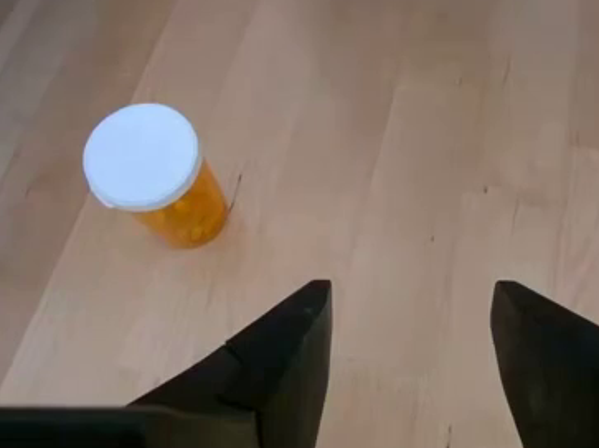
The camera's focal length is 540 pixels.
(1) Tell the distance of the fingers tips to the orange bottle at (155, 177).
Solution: The fingertips are 5.4 in from the orange bottle at (155, 177).
